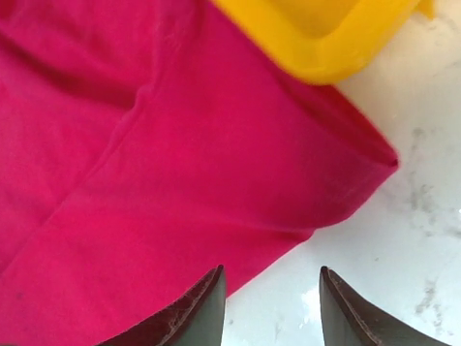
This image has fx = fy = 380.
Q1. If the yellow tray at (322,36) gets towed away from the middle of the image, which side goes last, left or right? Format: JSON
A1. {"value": "left"}

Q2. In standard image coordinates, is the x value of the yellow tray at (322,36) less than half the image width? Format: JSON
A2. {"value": "no"}

